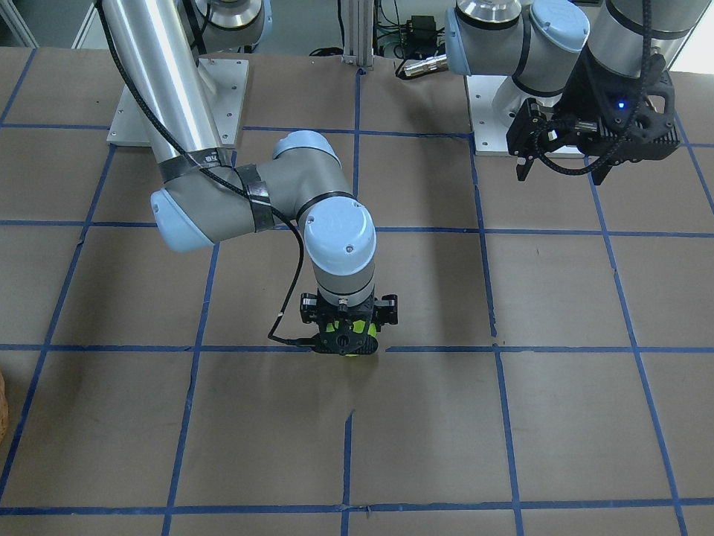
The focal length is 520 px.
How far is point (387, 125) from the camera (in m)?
1.10
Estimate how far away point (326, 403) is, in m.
0.81
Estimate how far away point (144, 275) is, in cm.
90.3
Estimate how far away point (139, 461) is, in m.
0.75
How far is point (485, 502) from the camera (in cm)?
74.6
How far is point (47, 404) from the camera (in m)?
0.79
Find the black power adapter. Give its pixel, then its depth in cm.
(423, 27), 221.8 cm
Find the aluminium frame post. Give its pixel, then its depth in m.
(359, 14), 1.087 m
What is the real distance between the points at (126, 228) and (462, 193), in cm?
63.5
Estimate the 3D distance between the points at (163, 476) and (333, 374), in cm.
28.0
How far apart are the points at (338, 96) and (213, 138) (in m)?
0.61
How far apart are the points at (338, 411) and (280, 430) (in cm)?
9.0
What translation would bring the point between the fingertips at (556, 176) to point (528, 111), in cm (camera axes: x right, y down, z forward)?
-5.7, -5.0, -9.0
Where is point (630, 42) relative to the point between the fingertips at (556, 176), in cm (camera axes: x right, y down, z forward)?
0.0, -7.5, -19.3
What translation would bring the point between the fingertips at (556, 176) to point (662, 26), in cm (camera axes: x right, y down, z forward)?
1.7, -7.9, -21.2
